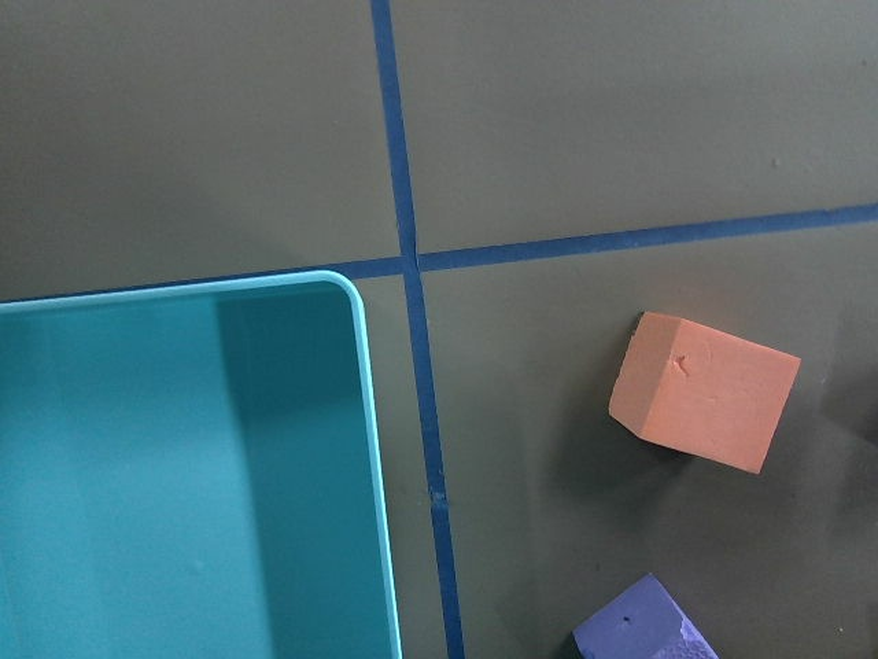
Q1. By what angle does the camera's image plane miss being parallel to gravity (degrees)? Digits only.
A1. 83

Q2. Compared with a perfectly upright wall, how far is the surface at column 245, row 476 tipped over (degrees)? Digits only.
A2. 90

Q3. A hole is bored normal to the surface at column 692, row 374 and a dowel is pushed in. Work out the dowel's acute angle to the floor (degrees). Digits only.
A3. 87

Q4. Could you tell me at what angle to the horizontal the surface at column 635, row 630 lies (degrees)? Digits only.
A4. 88

